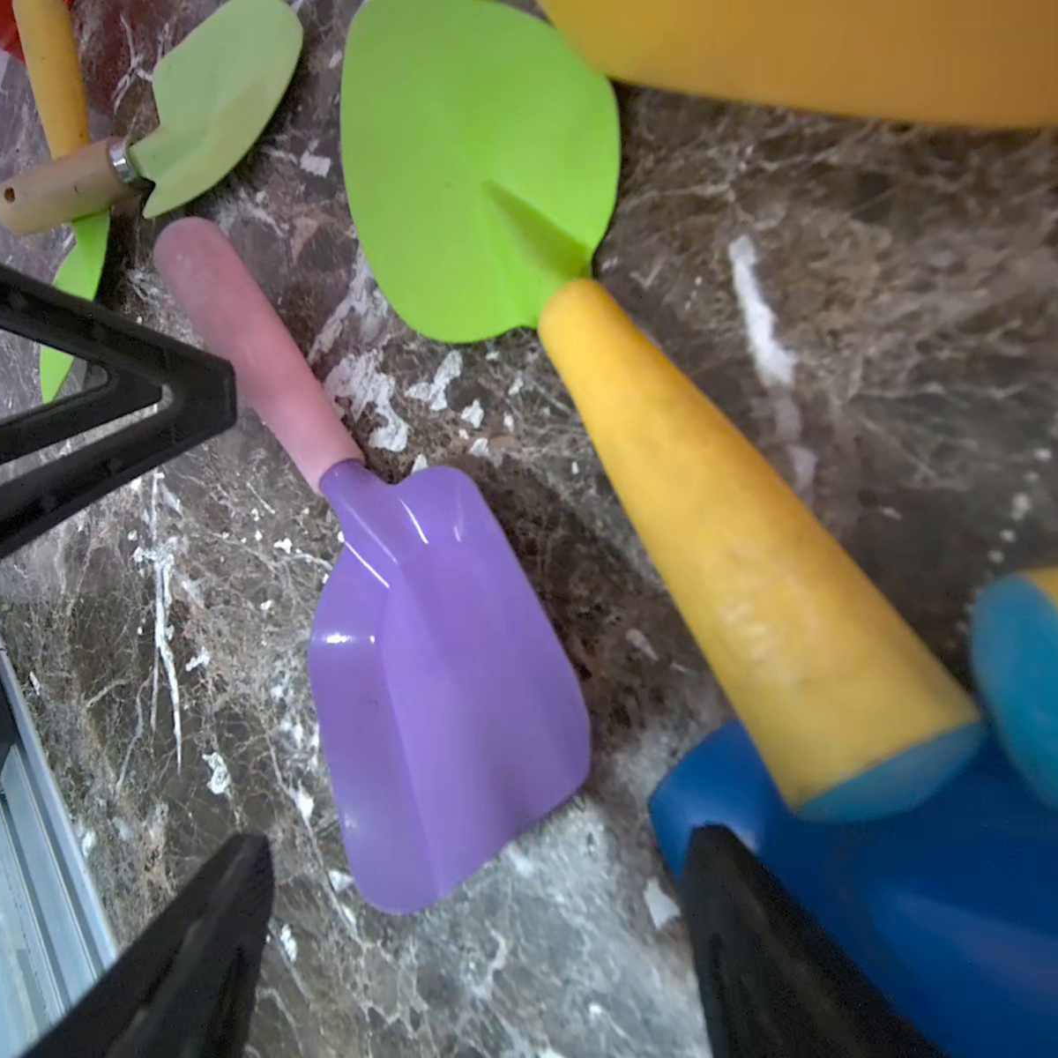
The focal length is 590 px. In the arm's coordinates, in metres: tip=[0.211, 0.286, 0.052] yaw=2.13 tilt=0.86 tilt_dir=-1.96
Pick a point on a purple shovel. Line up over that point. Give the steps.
Purple shovel: at (440, 670)
Going straight down, the gripper lands at: (576, 816)
Offset right in the image ≈ -0.022 m
Offset up in the image ≈ 0.029 m
Image right, in the arm's axes = (cos(yaw), sin(yaw)) = (cos(2.13), sin(2.13)) = (-0.531, 0.848)
Image up, in the arm's axes = (-sin(yaw), cos(yaw)) = (-0.848, -0.531)
Move = offset right × image right + offset up × image up = -0.022 × (-0.531, 0.848) + 0.029 × (-0.848, -0.531) = (-0.013, -0.034) m
Target = tip + move = (0.211, 0.286) + (-0.013, -0.034) = (0.198, 0.252) m
Length of the move = √((-0.013)² + (-0.034)²) = 0.036 m
Already lined up (within 0.02 m)? 0.036 ≥ 0.02, so no
